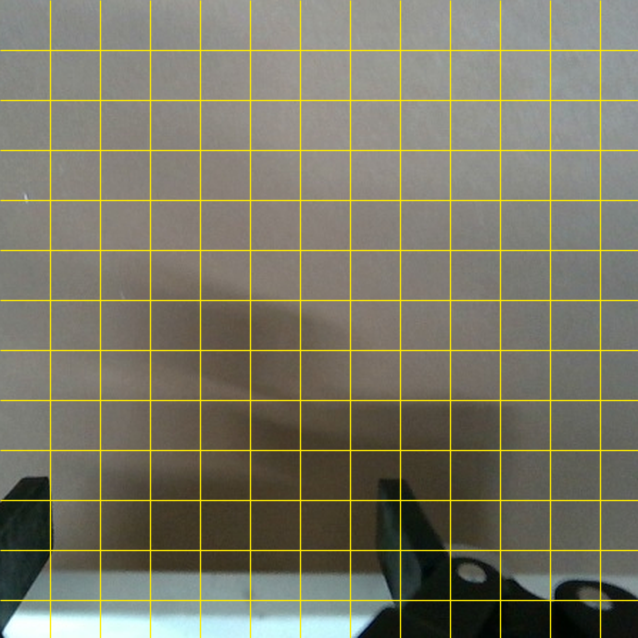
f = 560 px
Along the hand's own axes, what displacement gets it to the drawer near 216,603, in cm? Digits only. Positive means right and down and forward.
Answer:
(+0.1, +2.6, -0.4)
